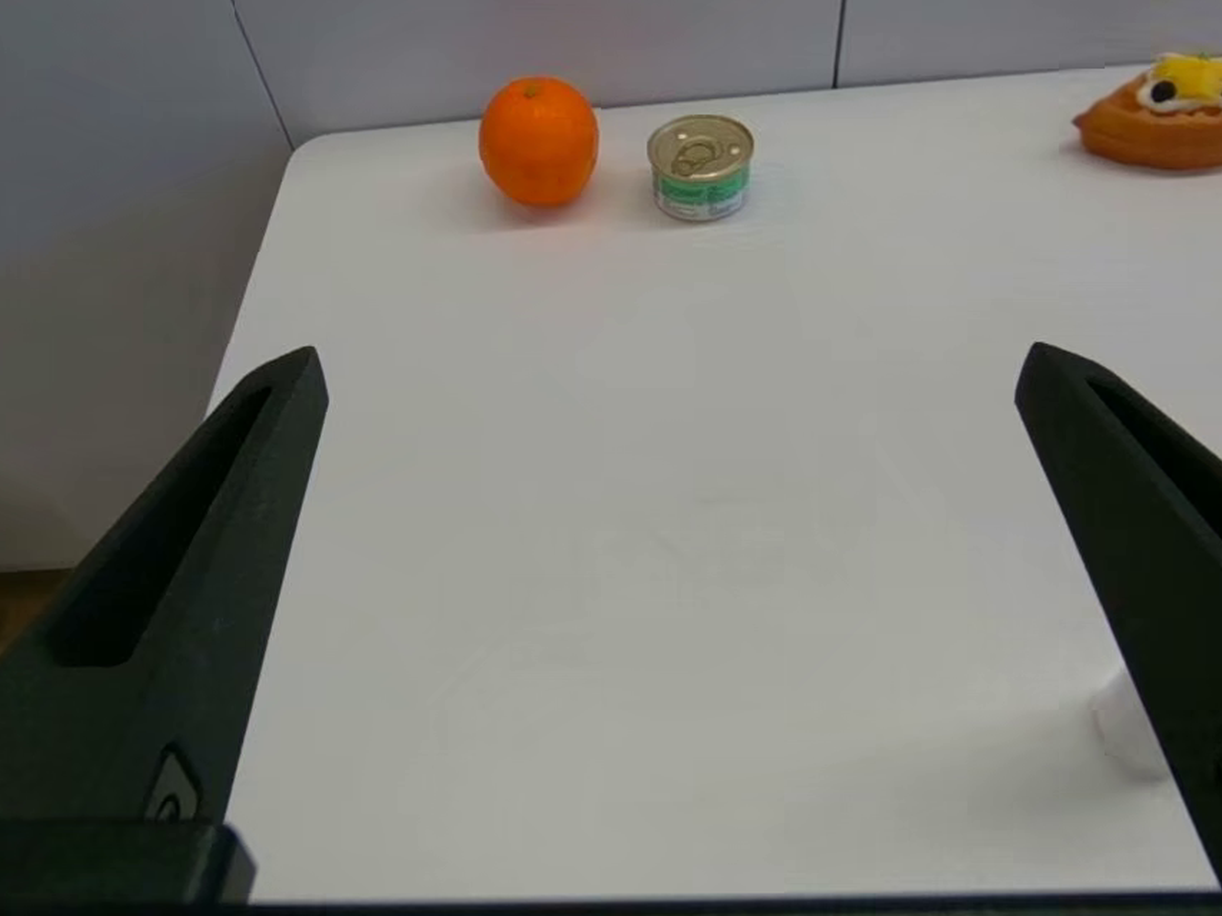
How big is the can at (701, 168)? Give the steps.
Physical span: about 5.8 cm
Edge pixels: (653, 168), (749, 168)
Span in pixels = 749 - 653 = 96 px
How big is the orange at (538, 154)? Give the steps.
Physical span: about 7.6 cm
Edge pixels: (538, 78), (538, 205)
Span in pixels = 205 - 78 = 127 px
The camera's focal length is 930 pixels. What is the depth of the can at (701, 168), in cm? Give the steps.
Distance = focal length * physical span / span in pixels = 930 * 5.8 / 96 = 56.2 cm
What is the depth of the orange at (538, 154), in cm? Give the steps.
Distance = focal length * physical span / span in pixels = 930 * 7.6 / 127 = 55.7 cm
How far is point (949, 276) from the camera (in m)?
0.529
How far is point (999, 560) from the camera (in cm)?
41.3
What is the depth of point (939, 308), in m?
0.515
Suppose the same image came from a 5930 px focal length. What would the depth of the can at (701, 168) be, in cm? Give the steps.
Distance = focal length * physical span / span in pixels = 5930 * 5.8 / 96 = 358.3 cm
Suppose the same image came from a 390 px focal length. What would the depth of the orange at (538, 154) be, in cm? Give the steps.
Distance = focal length * physical span / span in pixels = 390 * 7.6 / 127 = 23.3 cm
